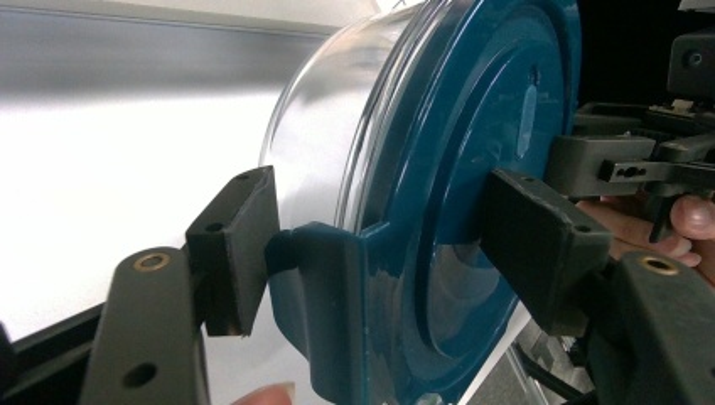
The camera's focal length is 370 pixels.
How far from the camera would you say the spot at <476, 172> is? 10 centimetres
Less than 30 centimetres from the camera: is that where the spot at <633, 218> is? yes
How far does the camera sit from the spot at <176, 228>? 18 centimetres
Depth estimate for the spot at <692, 279>, please. 6 centimetres
Which is the far one, the spot at <69, 340> or the spot at <424, 319>? the spot at <424, 319>
Checking: how far is the spot at <155, 324> from my camera right now? 6 centimetres
Please estimate how far the spot at <692, 279> lies from the spot at <155, 324>. 9 centimetres
How far apart are the spot at <69, 340> and the spot at <176, 228> in real space, point to point? 12 centimetres
